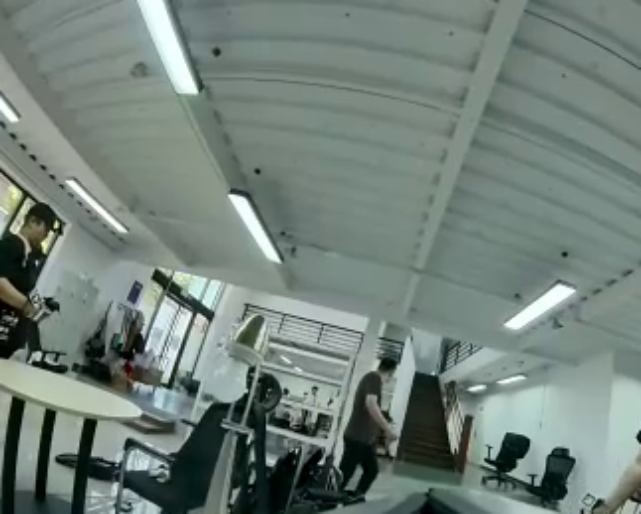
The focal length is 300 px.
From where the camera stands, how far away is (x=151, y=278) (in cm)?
600.0

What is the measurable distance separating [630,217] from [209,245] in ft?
16.07

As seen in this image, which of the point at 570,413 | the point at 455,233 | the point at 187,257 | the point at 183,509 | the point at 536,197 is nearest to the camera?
the point at 183,509

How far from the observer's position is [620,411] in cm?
236.7

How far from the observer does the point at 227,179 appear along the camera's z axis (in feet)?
9.58

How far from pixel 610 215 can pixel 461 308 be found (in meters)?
2.44

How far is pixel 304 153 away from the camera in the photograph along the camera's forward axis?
2.59m

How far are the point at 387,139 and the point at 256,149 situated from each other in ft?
3.78

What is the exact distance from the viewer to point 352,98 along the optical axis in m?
1.99

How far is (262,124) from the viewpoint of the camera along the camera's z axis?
8.051 ft

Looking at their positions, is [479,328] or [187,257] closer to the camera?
[479,328]

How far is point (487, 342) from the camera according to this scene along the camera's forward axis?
3.88 meters

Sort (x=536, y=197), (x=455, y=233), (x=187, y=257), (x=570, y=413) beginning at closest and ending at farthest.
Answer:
1. (x=536, y=197)
2. (x=455, y=233)
3. (x=570, y=413)
4. (x=187, y=257)

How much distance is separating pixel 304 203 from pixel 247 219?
0.57m

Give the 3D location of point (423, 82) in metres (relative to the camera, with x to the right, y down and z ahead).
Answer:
(0.527, -1.062, 1.693)

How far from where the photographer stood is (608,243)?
1.86 metres

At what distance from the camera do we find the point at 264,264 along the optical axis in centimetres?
457.4

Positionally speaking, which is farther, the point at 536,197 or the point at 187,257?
the point at 187,257

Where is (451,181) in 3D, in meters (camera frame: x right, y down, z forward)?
(0.886, -0.576, 2.047)

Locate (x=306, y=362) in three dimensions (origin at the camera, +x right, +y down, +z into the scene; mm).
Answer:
(-262, 1550, 4454)

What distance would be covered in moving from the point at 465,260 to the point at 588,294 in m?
1.54

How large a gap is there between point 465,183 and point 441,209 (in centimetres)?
27.5

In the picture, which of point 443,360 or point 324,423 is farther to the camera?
point 443,360
